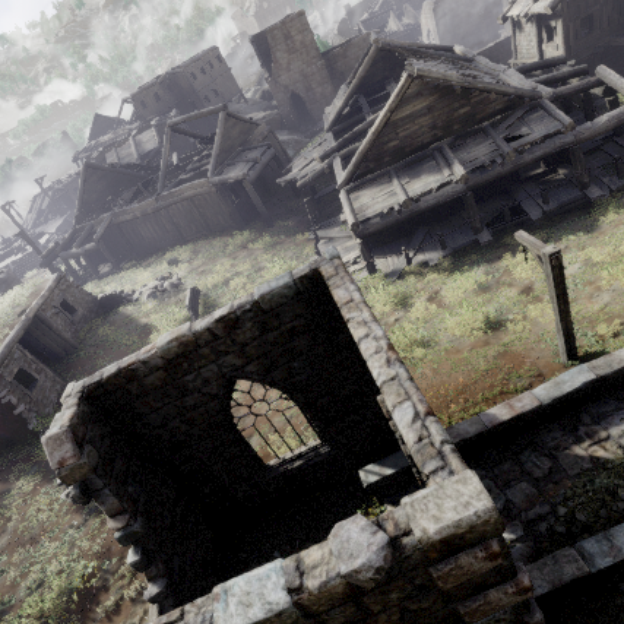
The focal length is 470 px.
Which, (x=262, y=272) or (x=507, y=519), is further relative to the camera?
(x=262, y=272)

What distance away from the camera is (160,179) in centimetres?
3132

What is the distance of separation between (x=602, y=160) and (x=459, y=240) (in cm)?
674

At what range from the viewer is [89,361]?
811 inches

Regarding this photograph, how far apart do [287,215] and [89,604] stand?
943 inches

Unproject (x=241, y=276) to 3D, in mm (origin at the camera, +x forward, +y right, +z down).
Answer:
(24091, -3617, -1786)

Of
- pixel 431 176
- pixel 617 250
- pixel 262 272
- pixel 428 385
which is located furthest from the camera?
pixel 262 272

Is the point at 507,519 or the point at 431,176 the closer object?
the point at 507,519

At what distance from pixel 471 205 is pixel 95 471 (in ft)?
52.9

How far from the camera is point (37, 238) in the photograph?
164ft

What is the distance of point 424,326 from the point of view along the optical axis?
52.2ft

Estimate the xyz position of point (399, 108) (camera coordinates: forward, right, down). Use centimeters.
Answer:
(1897, 349, -809)

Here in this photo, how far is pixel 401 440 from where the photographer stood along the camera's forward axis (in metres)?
6.91

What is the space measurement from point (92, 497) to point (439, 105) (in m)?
18.1

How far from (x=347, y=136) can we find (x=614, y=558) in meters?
22.2

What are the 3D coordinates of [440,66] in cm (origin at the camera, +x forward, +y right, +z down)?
(2216, 596, -1138)

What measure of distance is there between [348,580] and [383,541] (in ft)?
1.60

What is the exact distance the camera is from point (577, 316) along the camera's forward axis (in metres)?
13.2

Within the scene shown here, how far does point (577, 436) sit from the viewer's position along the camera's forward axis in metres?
9.66

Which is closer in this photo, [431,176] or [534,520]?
[534,520]

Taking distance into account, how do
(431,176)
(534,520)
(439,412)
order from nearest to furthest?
1. (534,520)
2. (439,412)
3. (431,176)

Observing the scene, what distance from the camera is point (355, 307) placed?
23.5 feet

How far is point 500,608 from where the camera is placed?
4.71 metres
